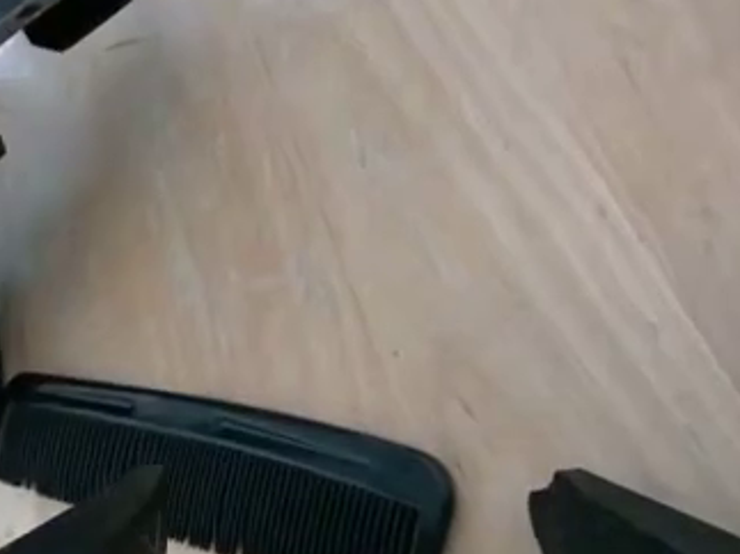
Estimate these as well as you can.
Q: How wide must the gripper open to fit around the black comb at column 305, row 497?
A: 0.029 meters
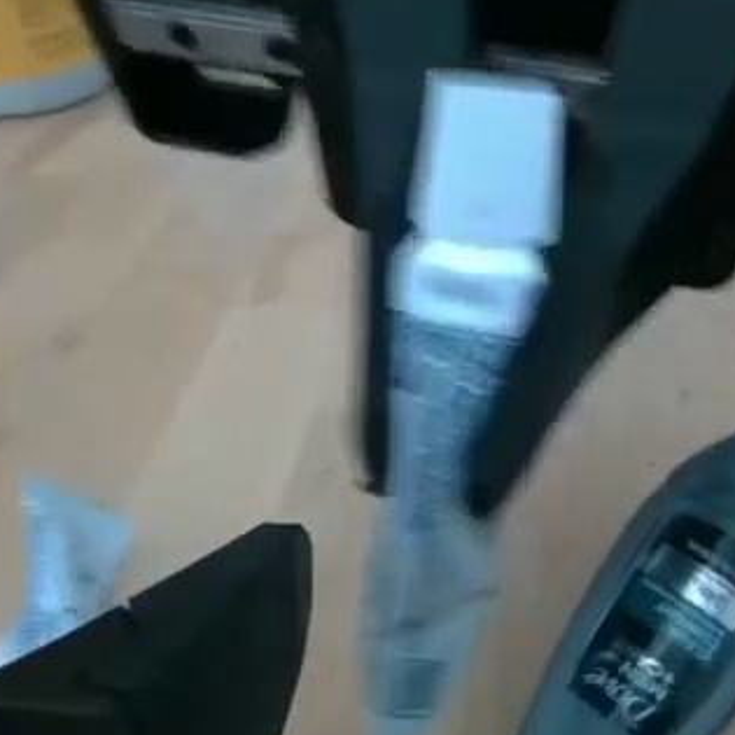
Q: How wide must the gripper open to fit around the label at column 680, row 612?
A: 0.025 meters
